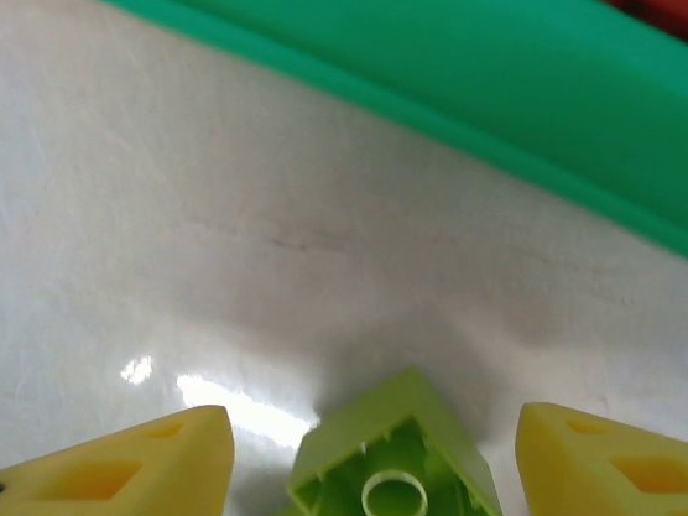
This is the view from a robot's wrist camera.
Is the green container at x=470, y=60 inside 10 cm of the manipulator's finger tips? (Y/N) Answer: Y
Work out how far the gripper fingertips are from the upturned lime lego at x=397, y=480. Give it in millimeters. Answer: 12
